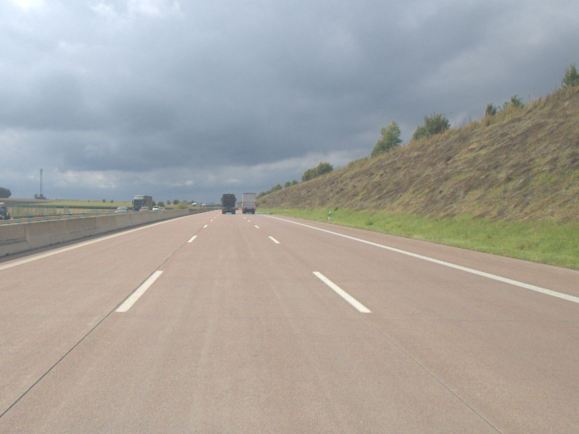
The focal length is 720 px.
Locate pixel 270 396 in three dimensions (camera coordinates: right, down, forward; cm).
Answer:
(-15, 137, 581)

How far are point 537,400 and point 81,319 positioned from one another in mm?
5890

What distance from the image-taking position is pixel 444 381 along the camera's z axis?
6429 millimetres

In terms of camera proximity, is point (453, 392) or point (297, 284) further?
point (297, 284)

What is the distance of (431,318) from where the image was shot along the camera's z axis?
9.99 metres

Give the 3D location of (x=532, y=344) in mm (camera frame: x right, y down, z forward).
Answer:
(2689, 1348, 8205)

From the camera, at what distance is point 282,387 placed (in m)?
6.06

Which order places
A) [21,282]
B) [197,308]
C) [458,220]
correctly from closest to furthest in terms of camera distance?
1. [197,308]
2. [21,282]
3. [458,220]

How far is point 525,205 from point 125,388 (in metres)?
33.3

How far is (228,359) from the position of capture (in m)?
7.13

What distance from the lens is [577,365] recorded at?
284 inches

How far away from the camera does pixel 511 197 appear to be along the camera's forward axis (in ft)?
129

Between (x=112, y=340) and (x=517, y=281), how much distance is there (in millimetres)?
10151

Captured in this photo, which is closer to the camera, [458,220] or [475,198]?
[458,220]

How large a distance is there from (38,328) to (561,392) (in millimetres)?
5807

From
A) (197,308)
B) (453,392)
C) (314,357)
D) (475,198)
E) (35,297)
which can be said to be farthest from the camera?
(475,198)

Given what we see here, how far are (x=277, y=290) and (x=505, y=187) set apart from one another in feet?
106

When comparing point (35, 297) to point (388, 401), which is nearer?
point (388, 401)

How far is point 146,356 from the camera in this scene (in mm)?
7112

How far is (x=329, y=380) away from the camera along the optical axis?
6.37 meters

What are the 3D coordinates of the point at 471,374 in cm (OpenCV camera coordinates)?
(166, 137, 674)

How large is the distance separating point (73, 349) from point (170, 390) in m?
1.92

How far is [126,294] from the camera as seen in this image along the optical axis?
39.0 ft
